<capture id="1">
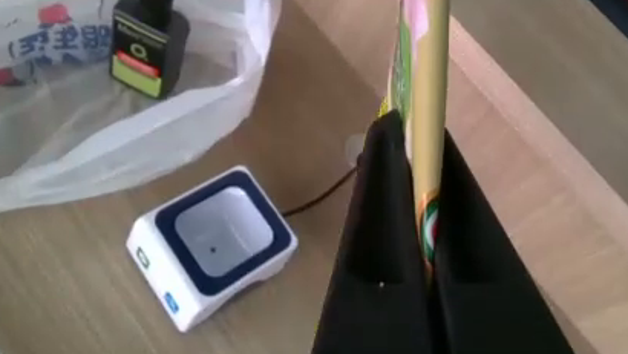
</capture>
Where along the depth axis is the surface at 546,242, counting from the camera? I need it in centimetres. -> 53.2
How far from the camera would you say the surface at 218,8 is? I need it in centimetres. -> 51.1
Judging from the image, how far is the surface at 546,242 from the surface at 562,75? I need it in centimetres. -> 28.0
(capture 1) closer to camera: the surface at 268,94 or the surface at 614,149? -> surface at 614,149
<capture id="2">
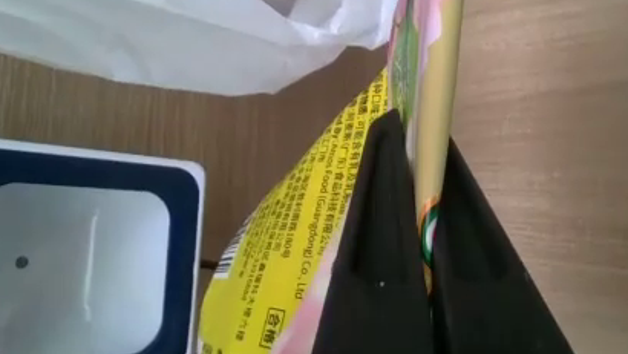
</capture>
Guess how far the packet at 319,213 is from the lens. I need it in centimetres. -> 11.5
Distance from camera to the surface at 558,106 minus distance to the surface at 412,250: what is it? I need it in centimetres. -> 25.5
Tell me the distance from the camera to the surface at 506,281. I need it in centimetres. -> 7.2
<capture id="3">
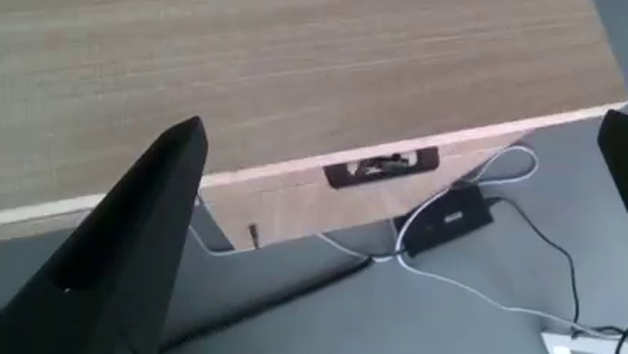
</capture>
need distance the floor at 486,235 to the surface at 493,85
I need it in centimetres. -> 81.7
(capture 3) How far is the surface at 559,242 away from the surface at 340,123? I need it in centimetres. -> 98.4
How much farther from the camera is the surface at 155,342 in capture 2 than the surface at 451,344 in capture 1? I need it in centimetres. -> 13.8
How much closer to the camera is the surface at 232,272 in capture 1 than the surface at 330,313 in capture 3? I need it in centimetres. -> 63.7
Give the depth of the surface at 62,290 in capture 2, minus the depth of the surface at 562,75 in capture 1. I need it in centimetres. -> -12.3
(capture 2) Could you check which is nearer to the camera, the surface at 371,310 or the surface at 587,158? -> surface at 371,310
